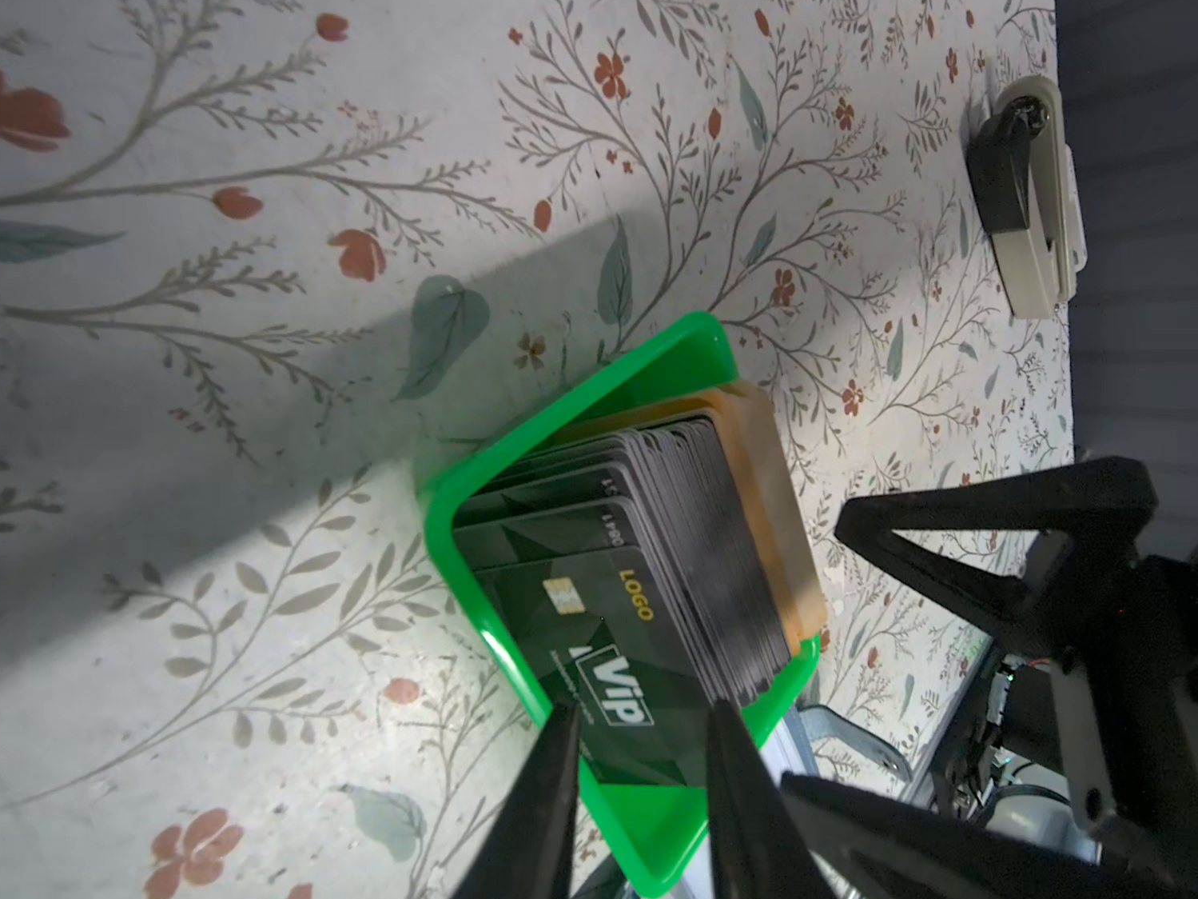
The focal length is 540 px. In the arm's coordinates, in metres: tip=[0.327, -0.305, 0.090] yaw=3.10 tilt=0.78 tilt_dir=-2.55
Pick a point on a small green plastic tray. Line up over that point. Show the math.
Small green plastic tray: pixel (648, 819)
Spot straight below the gripper: (538, 663)
Offset right in the picture ≈ 0.046 m
Offset up in the picture ≈ -0.063 m
Picture right, in the arm's axes = (cos(yaw), sin(yaw)) = (cos(3.10), sin(3.10)) = (-0.999, 0.042)
Picture up, in the arm's axes = (-sin(yaw), cos(yaw)) = (-0.042, -0.999)
Move = offset right × picture right + offset up × picture up = 0.046 × (-0.999, 0.042) + (-0.063) × (-0.042, -0.999) = (-0.043, 0.065) m
Goal = tip + move = (0.327, -0.305) + (-0.043, 0.065) = (0.284, -0.240) m
Distance to move = √((-0.043)² + 0.065²) = 0.078 m
Lined up before the move (within 0.02 m)? 0.078 ≥ 0.02, so no
